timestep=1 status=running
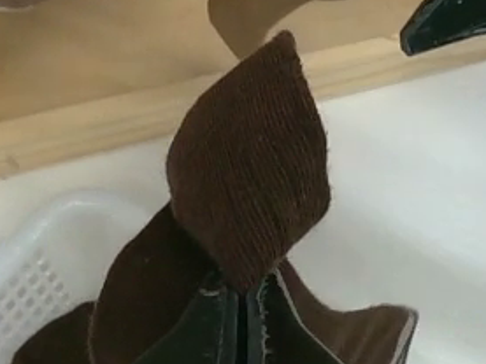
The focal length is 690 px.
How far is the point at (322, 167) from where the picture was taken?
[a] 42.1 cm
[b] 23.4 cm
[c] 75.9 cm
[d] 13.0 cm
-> d
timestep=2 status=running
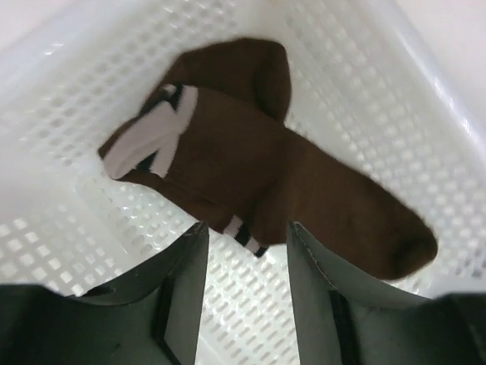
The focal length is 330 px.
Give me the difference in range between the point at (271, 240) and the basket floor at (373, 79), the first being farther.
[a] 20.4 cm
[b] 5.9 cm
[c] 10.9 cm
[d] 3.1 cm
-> d
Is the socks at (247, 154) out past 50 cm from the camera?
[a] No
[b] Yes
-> a
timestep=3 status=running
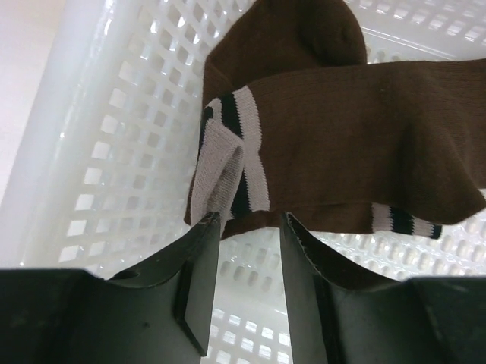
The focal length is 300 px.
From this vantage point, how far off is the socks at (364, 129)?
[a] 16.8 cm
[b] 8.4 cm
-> a
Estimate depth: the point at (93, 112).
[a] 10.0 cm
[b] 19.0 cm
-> a
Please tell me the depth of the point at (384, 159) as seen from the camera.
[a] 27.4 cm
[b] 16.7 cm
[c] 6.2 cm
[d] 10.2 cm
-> b
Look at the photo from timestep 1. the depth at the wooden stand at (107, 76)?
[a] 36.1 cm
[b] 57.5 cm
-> b
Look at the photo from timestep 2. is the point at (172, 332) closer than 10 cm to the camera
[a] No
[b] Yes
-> b
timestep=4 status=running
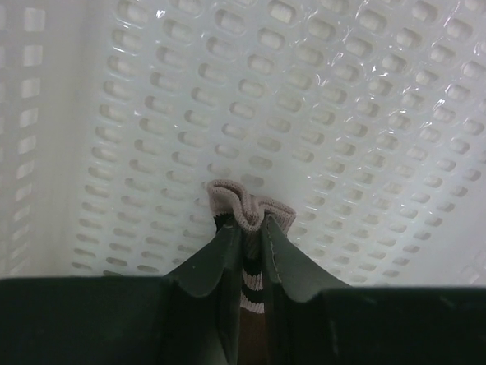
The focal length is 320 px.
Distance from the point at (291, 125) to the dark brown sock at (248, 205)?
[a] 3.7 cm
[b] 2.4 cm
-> a
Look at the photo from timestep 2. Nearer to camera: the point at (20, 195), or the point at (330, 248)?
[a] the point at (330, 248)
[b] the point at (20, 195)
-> b
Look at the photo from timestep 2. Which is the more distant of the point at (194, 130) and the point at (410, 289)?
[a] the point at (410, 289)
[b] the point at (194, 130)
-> a
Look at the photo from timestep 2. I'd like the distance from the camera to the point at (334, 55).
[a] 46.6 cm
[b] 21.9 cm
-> b
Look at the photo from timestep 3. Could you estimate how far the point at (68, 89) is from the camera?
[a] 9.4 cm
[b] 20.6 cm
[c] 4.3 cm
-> a
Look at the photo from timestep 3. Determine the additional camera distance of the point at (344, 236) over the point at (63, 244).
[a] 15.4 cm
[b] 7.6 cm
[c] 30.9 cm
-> b
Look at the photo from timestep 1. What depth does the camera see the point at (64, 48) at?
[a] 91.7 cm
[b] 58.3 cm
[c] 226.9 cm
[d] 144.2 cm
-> b
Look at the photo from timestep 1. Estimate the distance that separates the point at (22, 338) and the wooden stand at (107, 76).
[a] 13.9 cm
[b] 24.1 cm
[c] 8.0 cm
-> b
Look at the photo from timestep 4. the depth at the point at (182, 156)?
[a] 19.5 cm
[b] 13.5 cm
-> b
